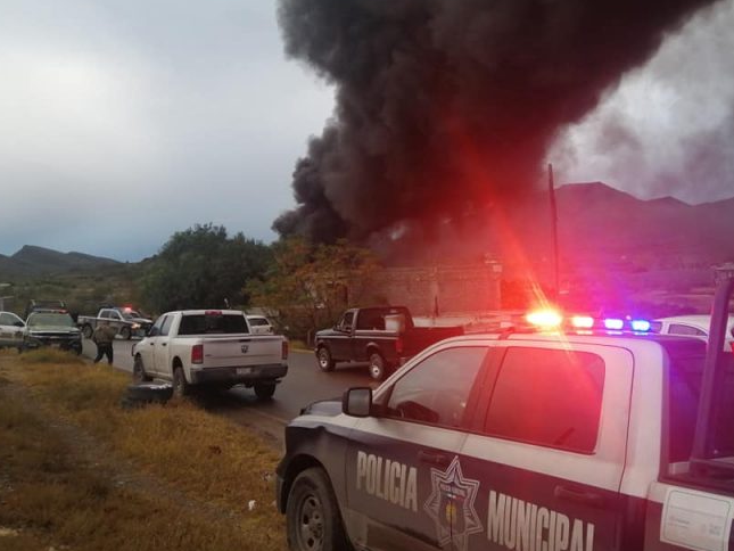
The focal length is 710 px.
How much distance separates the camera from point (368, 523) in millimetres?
3747

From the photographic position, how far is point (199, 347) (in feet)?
36.6

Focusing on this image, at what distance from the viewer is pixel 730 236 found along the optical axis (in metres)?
10.7

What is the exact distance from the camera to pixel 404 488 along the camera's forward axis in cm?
350

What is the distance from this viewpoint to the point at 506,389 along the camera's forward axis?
3.18 metres

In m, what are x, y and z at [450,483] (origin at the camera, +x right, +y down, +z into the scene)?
(0.37, 0.94, 3.20)

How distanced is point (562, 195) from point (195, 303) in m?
24.2

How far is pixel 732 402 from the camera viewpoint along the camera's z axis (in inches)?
102

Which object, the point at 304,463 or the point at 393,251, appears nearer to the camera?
the point at 304,463

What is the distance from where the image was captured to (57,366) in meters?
15.7

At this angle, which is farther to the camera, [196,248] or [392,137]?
[196,248]

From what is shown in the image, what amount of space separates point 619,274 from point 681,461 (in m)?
18.5

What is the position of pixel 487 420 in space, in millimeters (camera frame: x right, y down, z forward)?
(541, 650, 3178)

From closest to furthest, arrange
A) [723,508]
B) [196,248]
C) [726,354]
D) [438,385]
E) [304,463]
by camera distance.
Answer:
[723,508] → [726,354] → [438,385] → [304,463] → [196,248]

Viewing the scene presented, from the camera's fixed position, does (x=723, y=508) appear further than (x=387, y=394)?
No

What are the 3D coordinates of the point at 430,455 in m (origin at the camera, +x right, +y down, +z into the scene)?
(0.30, 0.85, 3.35)

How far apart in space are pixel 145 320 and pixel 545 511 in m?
30.7

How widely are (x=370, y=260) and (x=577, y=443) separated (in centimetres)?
2556

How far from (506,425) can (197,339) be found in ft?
29.0

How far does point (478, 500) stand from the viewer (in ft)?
9.89

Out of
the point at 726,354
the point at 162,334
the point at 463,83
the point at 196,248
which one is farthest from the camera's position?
the point at 196,248

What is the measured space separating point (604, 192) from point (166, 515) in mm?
40708

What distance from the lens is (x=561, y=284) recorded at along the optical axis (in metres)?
26.9
